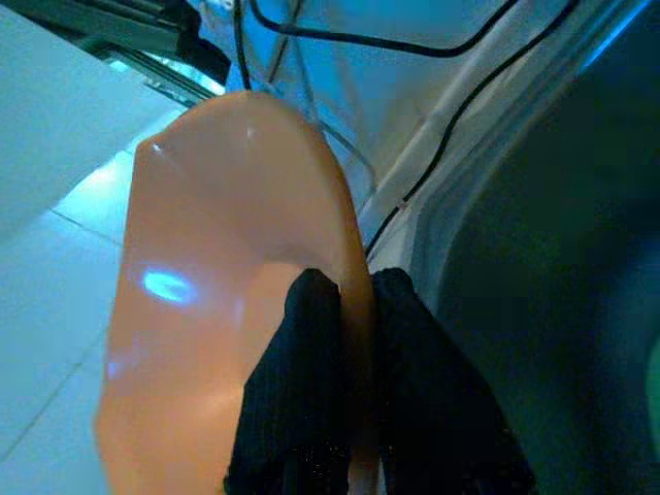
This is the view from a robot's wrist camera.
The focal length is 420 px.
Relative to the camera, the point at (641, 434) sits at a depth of 26.5 centimetres.
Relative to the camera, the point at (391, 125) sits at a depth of 42.7 centimetres.
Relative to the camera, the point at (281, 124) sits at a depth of 11.7 centimetres.
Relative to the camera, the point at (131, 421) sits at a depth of 20.7 centimetres.
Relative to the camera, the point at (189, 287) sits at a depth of 20.5 centimetres.
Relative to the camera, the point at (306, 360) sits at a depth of 6.6 centimetres.
